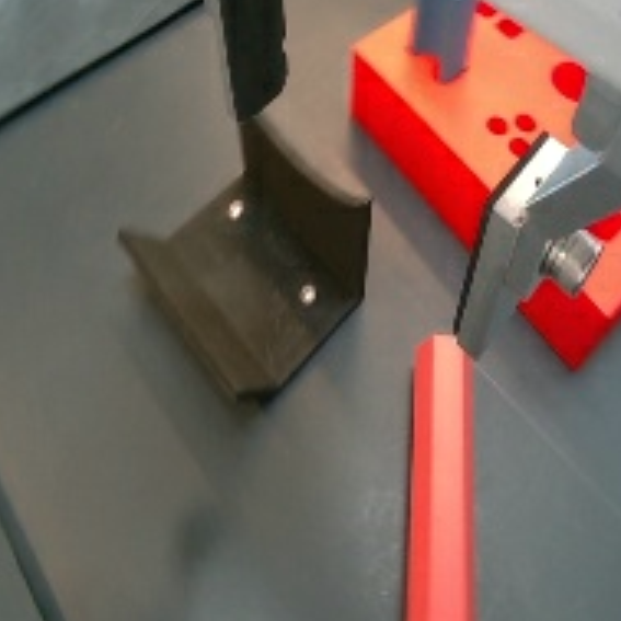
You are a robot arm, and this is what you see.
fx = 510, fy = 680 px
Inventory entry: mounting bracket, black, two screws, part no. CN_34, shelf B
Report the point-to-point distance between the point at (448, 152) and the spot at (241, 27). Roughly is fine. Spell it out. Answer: twenty-one centimetres
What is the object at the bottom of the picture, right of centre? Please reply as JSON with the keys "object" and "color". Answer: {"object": "long bar with flat faces", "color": "red"}
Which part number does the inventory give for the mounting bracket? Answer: CN_34
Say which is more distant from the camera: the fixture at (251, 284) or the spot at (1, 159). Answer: the spot at (1, 159)
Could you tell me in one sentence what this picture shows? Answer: A close view of a grey surface holding a black angled bracket, a long red bar and a red block with holes in it, with parts of a robot gripper in view.
